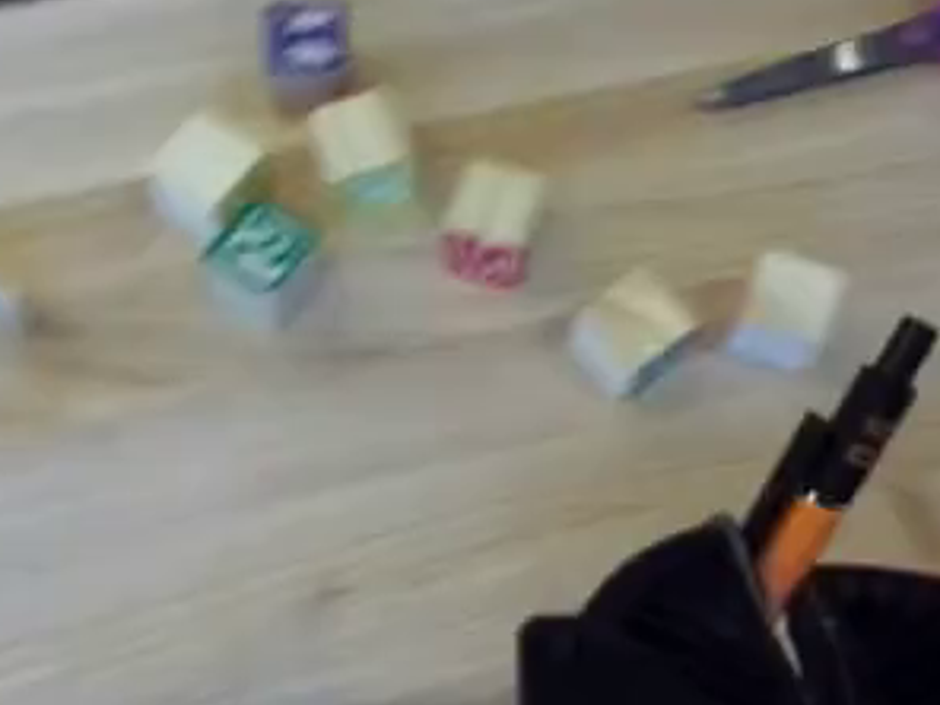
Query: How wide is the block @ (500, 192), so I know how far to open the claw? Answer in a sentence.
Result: I'd say 3.1 cm.
